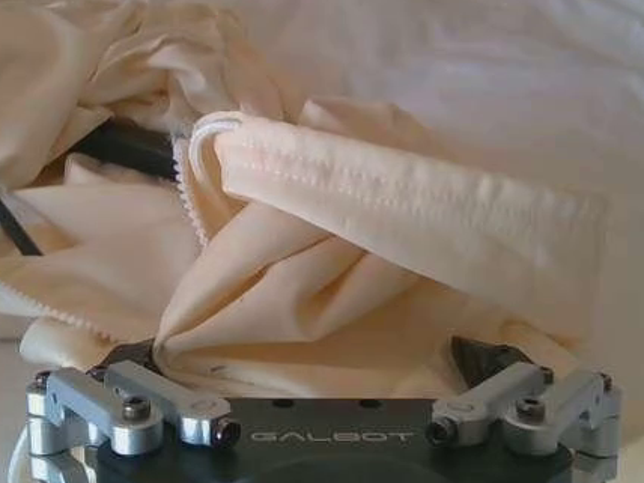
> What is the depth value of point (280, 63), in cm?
Approx. 44.0 centimetres.
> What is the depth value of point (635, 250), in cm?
Approx. 32.1 centimetres.
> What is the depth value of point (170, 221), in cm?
Approx. 29.3 centimetres.
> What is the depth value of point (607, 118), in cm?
Approx. 40.8 centimetres.
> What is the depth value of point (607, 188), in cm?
Approx. 35.7 centimetres.
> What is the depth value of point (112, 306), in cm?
Approx. 26.3 centimetres.
